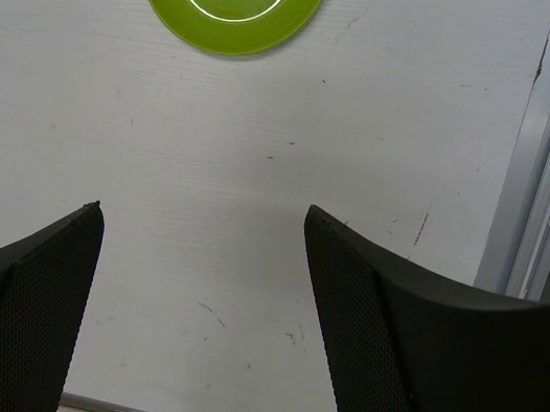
distance camera to the metal rail @ x=518, y=182: 0.331 m.
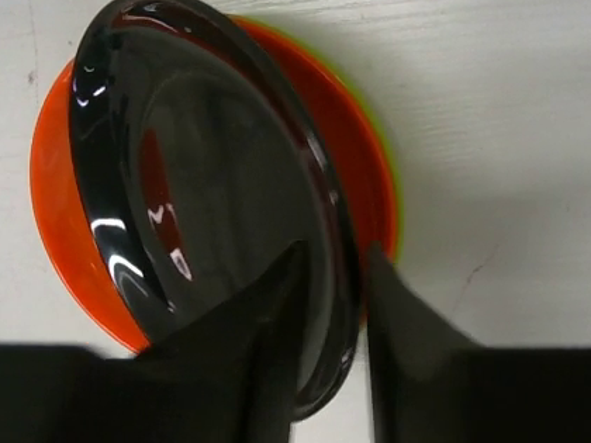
distance camera to the glossy black plate @ x=204, y=172: 0.176 m.
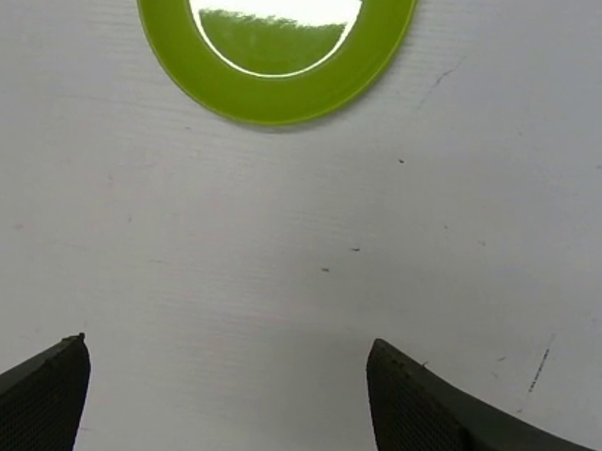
distance camera to the lime green plate @ x=279, y=5: 0.310 m.
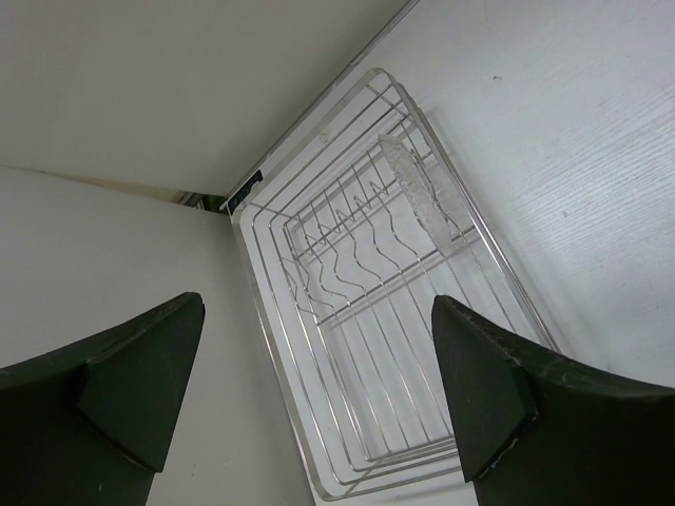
distance camera to the rack @ x=369, y=348: 0.564 m.
